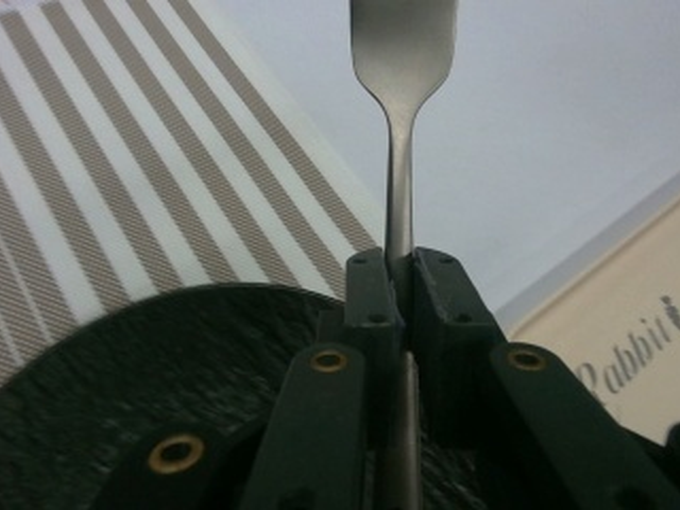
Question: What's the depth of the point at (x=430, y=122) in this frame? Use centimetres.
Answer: about 28.6 centimetres

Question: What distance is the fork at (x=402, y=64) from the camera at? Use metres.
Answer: about 0.096 metres

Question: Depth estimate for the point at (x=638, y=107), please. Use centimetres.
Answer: about 32.3 centimetres

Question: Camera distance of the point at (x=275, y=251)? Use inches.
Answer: about 9.2 inches

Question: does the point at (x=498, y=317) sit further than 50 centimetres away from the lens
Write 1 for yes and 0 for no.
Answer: 0

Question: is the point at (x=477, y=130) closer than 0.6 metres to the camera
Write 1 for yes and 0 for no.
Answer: 1

